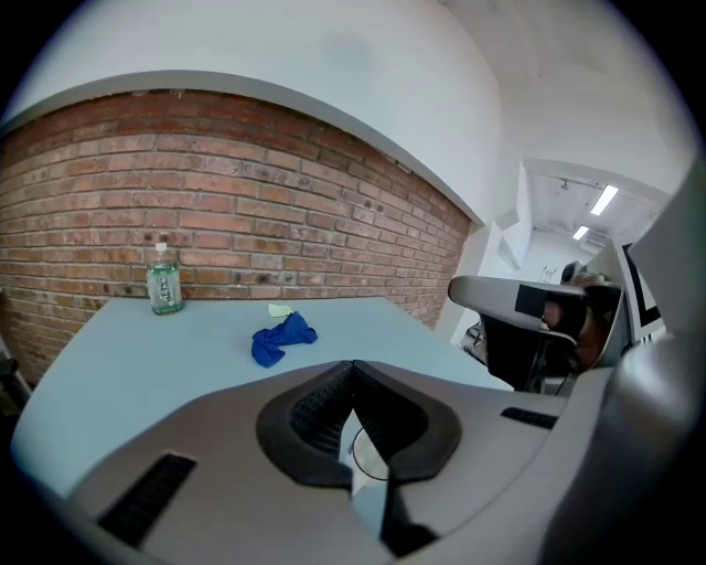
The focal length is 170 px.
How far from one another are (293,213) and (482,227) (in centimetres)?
153.3

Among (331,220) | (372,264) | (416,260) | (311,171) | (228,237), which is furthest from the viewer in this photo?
(416,260)

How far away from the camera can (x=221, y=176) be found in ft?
1.252

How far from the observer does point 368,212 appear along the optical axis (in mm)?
713

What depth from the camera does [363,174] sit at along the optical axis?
0.631m

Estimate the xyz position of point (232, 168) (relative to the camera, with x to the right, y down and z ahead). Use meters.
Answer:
(-0.373, -0.351, 0.390)

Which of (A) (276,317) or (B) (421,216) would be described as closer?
(A) (276,317)

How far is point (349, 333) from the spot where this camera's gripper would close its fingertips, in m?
0.442

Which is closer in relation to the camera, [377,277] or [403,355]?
[403,355]

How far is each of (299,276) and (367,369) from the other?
1.973ft

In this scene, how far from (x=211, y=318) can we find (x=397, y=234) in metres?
0.880

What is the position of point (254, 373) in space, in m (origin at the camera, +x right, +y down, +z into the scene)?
(-0.211, 0.197, 0.300)

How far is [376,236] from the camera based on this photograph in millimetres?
785

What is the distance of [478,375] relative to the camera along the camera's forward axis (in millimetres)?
427

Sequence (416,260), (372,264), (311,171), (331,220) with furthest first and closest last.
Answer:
(416,260) → (372,264) → (331,220) → (311,171)

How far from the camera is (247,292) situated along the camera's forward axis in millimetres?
556

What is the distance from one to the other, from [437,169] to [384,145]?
30.4 centimetres

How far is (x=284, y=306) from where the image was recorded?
0.591m

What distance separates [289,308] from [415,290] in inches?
34.30

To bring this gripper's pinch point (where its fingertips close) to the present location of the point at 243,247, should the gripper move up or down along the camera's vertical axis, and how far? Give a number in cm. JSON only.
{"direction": "up", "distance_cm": 16.8}

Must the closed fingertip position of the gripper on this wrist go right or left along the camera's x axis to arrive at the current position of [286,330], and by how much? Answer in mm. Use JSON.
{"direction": "left", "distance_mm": 182}

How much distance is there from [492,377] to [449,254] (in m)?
1.041

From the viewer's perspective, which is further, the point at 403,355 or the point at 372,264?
the point at 372,264

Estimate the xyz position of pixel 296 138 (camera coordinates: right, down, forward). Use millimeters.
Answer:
(-193, -489, 449)

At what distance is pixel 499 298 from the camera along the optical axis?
10.2cm

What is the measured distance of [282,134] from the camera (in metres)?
0.421

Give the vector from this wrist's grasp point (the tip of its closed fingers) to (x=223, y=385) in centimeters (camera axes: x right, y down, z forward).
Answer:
(-26.1, 15.1, 13.6)
